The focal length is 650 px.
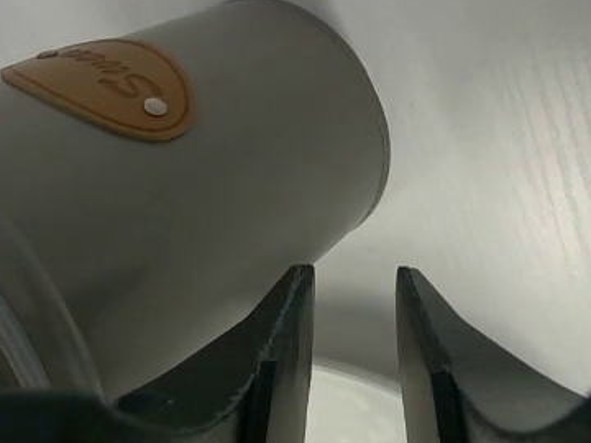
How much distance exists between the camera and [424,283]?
0.131 m

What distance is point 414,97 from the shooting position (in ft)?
0.711

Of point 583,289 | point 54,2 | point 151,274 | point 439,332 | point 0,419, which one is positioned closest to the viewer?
point 0,419

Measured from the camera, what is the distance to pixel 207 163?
174mm

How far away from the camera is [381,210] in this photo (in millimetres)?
249

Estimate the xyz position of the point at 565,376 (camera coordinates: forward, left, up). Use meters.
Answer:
(0.233, -0.101, -0.058)

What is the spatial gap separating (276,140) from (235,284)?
4.4 cm

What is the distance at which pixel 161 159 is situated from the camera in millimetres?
166

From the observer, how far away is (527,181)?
0.673ft

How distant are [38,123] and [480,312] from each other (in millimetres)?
168

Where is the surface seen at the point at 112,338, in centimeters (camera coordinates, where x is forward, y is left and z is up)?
(15.2, 4.1, -2.7)

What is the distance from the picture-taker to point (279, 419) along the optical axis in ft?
0.295

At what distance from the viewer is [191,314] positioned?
0.172 meters

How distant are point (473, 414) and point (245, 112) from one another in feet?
0.445

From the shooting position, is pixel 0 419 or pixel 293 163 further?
pixel 293 163

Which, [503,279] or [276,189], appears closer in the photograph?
[276,189]

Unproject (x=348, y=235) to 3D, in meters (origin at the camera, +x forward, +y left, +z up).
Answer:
(0.266, -0.022, -0.006)

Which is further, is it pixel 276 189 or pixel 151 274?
pixel 276 189

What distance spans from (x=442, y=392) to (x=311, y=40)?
16.1 cm

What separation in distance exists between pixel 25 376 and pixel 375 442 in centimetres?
21.6

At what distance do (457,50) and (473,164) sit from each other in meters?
0.040

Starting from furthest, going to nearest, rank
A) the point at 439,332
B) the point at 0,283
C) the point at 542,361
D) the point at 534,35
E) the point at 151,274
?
the point at 542,361
the point at 534,35
the point at 151,274
the point at 0,283
the point at 439,332

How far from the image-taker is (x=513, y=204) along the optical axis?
0.212 m
